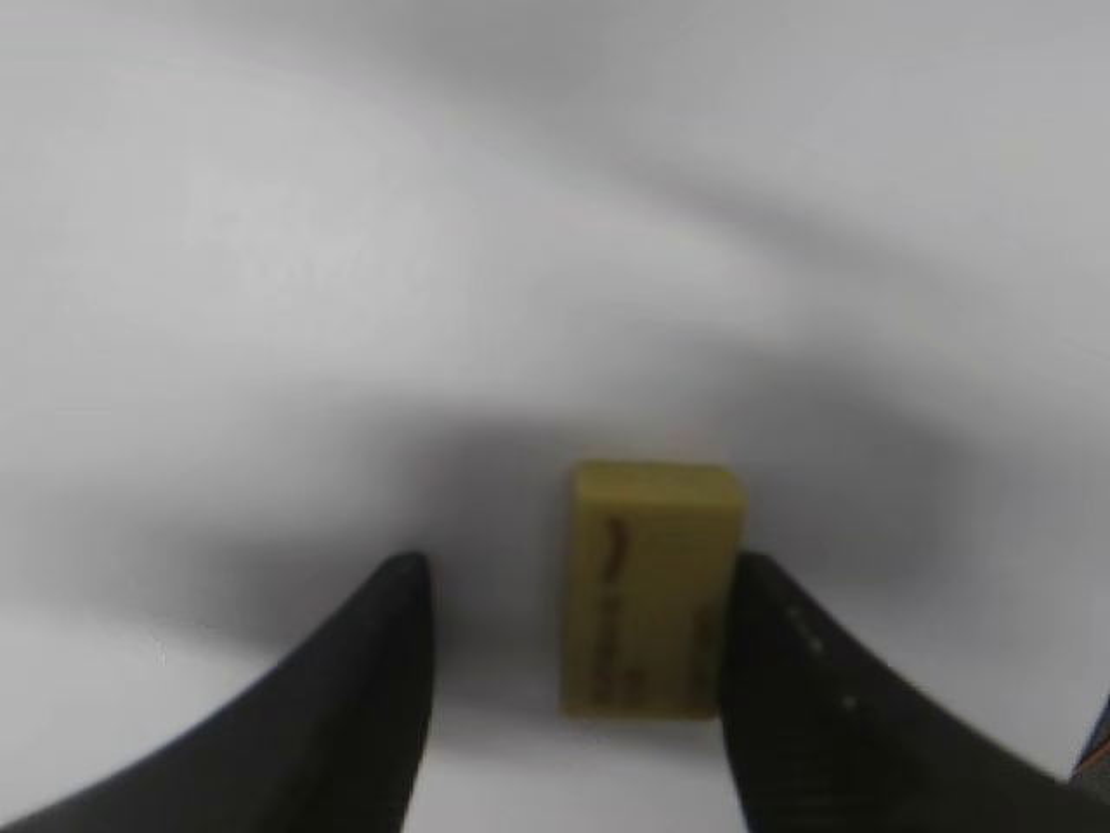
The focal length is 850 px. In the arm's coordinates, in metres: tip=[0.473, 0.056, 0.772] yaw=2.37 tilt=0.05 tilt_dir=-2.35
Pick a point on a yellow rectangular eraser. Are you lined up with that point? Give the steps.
Yellow rectangular eraser: at (656, 524)
Going straight down, the gripper lands at: (574, 637)
Offset right in the picture ≈ 0.010 m
Offset up in the picture ≈ 0.023 m
Picture right, in the arm's axes = (cos(yaw), sin(yaw)) = (cos(2.37), sin(2.37)) = (-0.717, 0.697)
Picture up, in the arm's axes = (-sin(yaw), cos(yaw)) = (-0.697, -0.717)
Move = offset right × picture right + offset up × picture up = 0.010 × (-0.717, 0.697) + 0.023 × (-0.697, -0.717) = (-0.023, -0.010) m
Goal = tip + move = (0.473, 0.056) + (-0.023, -0.010) = (0.450, 0.046) m
Length of the move = √((-0.023)² + (-0.010)²) = 0.025 m
Lined up (within 0.02 m)? 0.025 ≥ 0.02, so no
